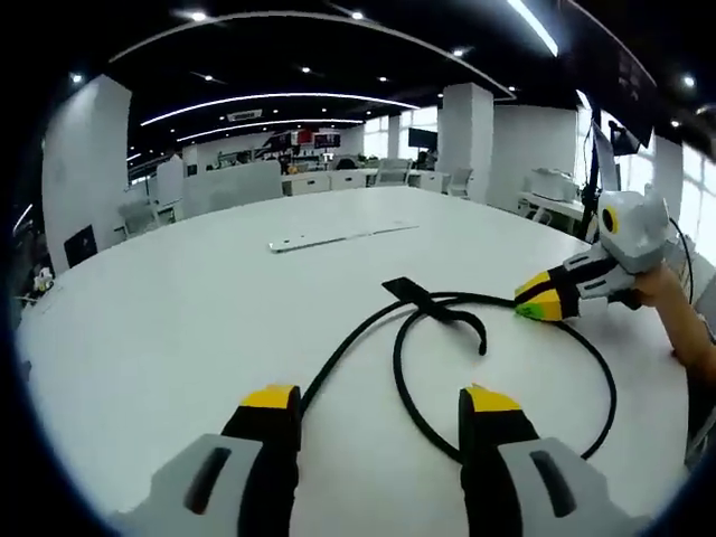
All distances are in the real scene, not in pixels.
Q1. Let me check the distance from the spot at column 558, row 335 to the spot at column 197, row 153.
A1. The distance is about 7.82 m.

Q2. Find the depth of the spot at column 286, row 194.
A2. 2.12 m from the camera.

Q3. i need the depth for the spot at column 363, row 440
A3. 0.11 m from the camera.

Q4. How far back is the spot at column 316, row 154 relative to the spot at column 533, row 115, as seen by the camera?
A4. That's about 1.85 m.

